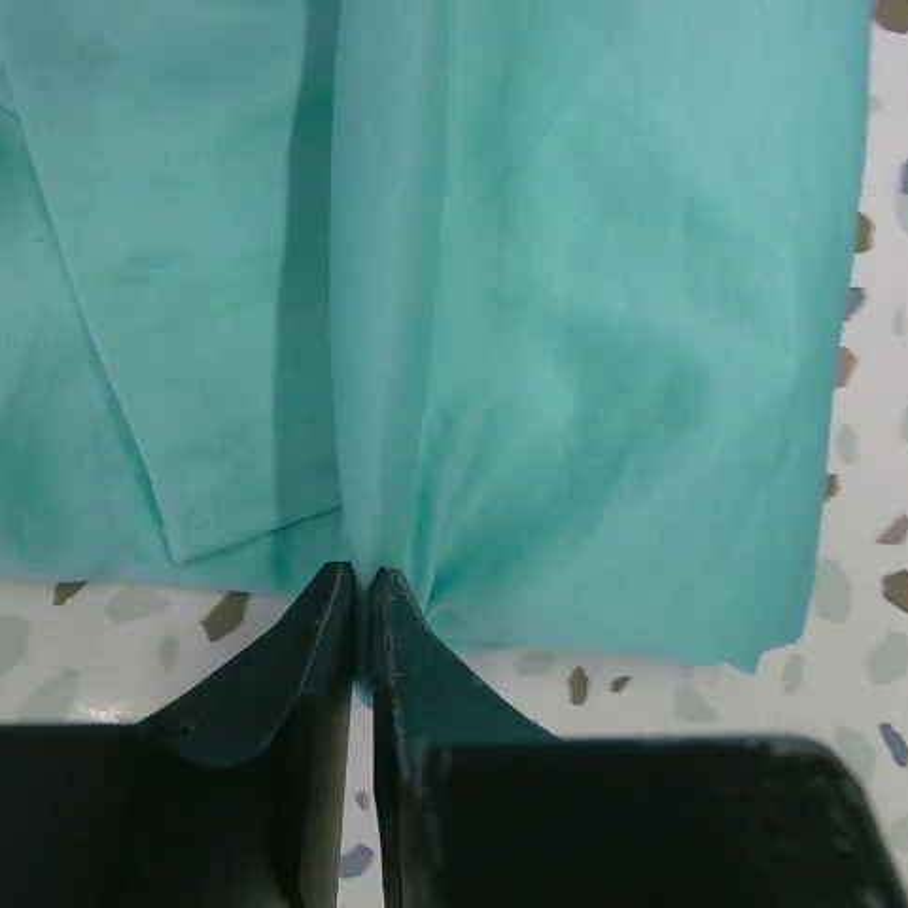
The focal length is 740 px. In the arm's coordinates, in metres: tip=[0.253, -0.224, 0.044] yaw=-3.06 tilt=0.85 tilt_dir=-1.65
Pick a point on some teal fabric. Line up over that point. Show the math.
Teal fabric: pixel (243, 294)
Spot straight below the gripper: (358, 576)
Error right in the image ≈ -0.025 m
Error up in the image ≈ 0.064 m
Image right, in the arm's axes = (cos(yaw), sin(yaw)) = (cos(-3.06), sin(-3.06)) = (-0.997, -0.082)
Image up, in the arm's axes = (-sin(yaw), cos(yaw)) = (0.082, -0.997)
Move = error right * image right + error up * image up = -0.025 * (-0.997, -0.082) + 0.064 * (0.082, -0.997) = (0.030, -0.062) m
Goal = tip + move = (0.253, -0.224) + (0.030, -0.062) = (0.283, -0.286) m
Distance to move = sqrt(0.030^2 + (-0.062)^2) = 0.069 m
Already lined up (within 0.02 m)? 0.069 >= 0.02, so no
